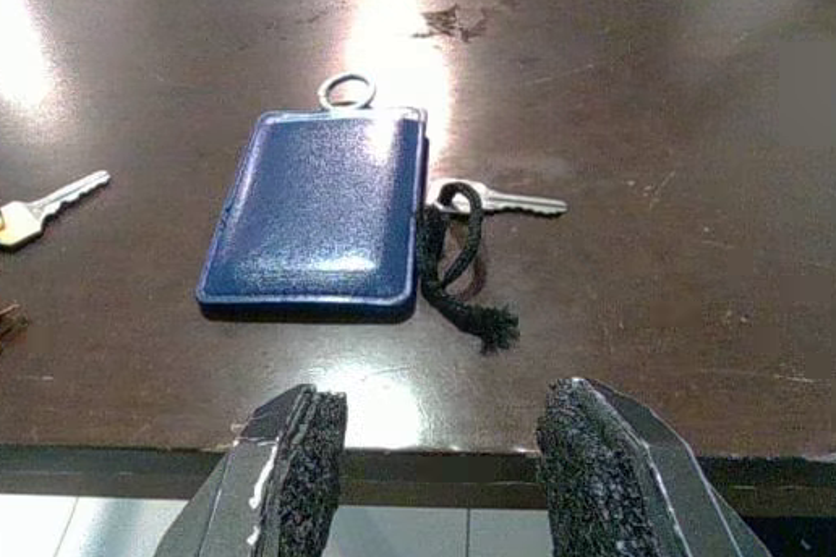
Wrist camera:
### If the arm slides the blue leatherette card pouch to the left in the image, does that move it toward or away from the silver key at column 17, row 222?
toward

### Would shifting the silver key at column 17, row 222 a little to the left in the picture bring it closer to the blue leatherette card pouch there?
no

